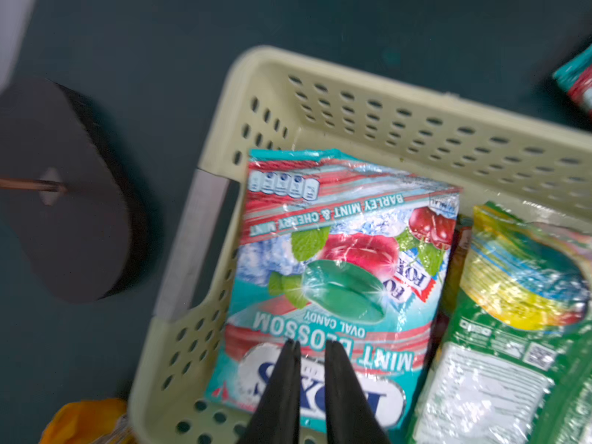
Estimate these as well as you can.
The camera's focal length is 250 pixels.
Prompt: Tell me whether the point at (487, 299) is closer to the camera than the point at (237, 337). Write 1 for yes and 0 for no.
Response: 1

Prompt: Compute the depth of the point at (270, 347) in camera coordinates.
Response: The point at (270, 347) appears at a camera distance of 0.147 m.

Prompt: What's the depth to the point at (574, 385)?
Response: The point at (574, 385) is at a depth of 0.120 m.

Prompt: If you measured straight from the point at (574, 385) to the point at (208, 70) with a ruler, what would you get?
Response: The point at (574, 385) and the point at (208, 70) are 0.314 m apart.

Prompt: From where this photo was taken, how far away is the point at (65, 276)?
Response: Judging by eye, the point at (65, 276) is 0.239 m from the camera.

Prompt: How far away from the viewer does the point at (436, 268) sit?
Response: The range from the camera to the point at (436, 268) is 0.137 m.

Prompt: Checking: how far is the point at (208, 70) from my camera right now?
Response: The image puts the point at (208, 70) at a depth of 0.218 m.

